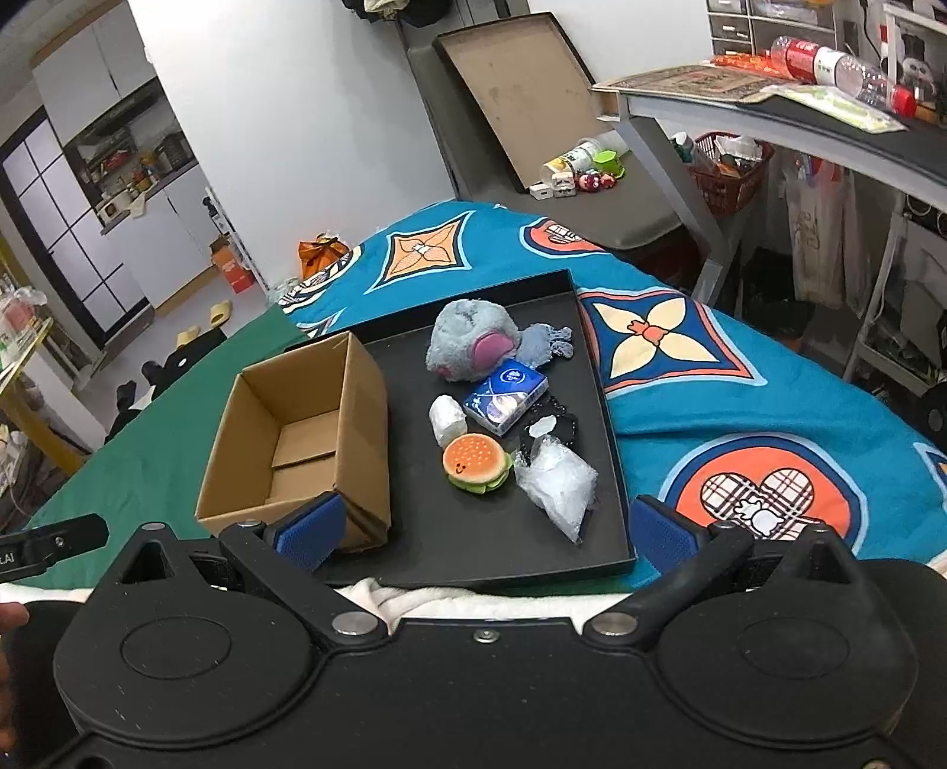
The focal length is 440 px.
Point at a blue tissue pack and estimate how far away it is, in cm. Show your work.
Pixel: (506, 397)
Edge pixels: (478, 424), (532, 367)
Apparent span = √((532 - 478)² + (424 - 367)²) = 79 px
Real span ≈ 7.2 cm
Depth = focal length × real span / apparent span = 440 × 7.2 / 79 = 40.1 cm
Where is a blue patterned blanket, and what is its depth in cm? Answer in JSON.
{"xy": [740, 379], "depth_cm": 35.5}
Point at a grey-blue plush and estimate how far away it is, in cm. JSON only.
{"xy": [474, 341], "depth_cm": 40.6}
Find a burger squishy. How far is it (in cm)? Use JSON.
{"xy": [477, 462], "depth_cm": 35.1}
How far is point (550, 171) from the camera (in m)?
0.778
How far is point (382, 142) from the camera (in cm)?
148.2
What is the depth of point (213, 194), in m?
1.312
